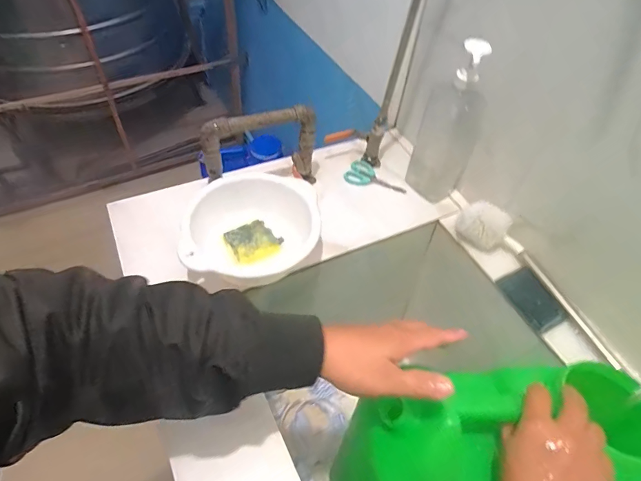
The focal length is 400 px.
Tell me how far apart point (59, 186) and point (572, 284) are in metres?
1.992

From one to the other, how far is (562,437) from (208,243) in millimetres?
500

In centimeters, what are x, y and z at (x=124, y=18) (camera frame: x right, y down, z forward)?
(-75.7, -85.9, 155.0)

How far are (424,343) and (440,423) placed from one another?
0.289 ft

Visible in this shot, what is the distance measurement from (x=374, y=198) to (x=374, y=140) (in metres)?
0.114

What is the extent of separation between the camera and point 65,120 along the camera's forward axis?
5.505 ft

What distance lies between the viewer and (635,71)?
475 millimetres

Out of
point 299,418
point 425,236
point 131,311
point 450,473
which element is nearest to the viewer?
point 131,311

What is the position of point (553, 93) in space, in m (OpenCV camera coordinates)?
(0.323, -0.204, 0.557)

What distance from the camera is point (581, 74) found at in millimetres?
525

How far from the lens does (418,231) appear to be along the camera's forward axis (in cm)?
74.8

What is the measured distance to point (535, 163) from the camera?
61.8 cm

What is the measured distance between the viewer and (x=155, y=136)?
6.587 ft

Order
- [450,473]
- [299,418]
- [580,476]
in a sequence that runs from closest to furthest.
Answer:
[580,476] < [450,473] < [299,418]

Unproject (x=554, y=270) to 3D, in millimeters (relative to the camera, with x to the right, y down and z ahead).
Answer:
(379, 49, 650)

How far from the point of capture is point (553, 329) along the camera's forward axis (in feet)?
2.016

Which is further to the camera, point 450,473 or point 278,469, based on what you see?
point 278,469

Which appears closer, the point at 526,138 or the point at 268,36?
the point at 526,138

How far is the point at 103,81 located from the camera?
1.586 meters

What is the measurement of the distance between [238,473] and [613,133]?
630mm

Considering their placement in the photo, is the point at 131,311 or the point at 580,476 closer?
the point at 131,311

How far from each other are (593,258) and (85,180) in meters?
1.951

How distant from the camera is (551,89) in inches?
21.91
